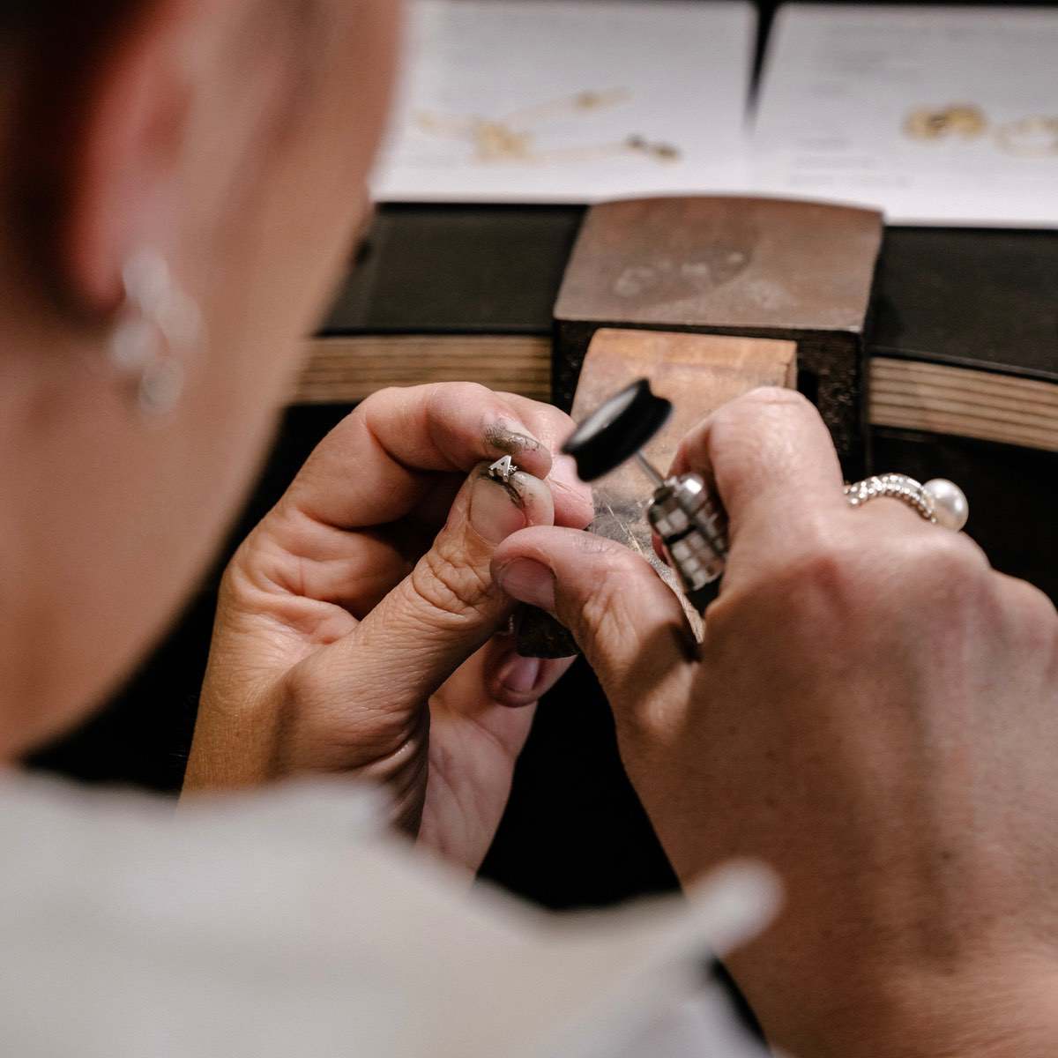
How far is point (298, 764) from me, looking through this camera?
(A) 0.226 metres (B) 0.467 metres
B
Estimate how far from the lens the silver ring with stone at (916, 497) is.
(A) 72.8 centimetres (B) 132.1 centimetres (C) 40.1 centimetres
C
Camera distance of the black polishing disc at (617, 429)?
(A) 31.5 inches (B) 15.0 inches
B
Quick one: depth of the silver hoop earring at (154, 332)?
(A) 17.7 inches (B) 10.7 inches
B
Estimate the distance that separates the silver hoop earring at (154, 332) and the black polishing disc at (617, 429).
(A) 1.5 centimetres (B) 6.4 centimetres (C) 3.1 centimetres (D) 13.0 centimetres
D
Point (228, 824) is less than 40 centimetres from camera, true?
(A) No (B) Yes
B
